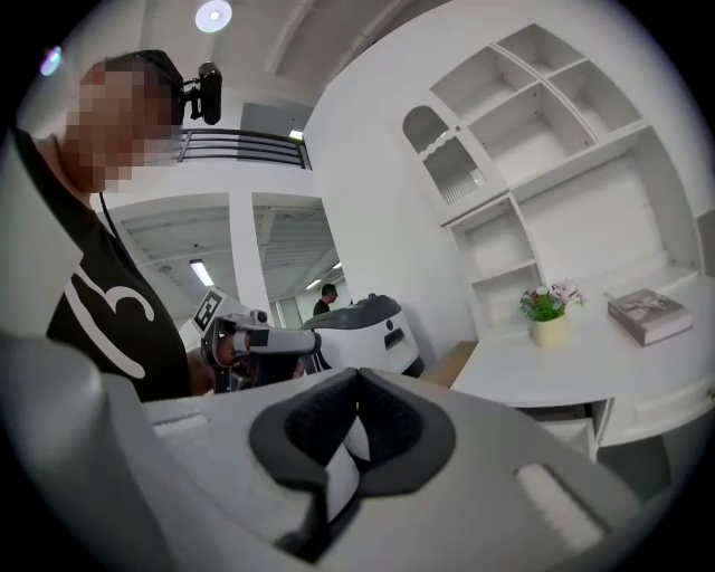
[INFO] point [229, 387] depth (inches): 6.6
[INFO] distance camera to point [466, 368] (inches): 18.4
[INFO] distance between point [293, 184] and point [229, 387] (inches): 83.5
[INFO] depth of point [293, 184] (inches): 68.3
[INFO] point [483, 339] distance from viewpoint (inches): 23.5
[INFO] farther of point [278, 285] and point [492, 370]: point [278, 285]
[INFO] point [323, 337] depth (from camera) (inches): 31.9
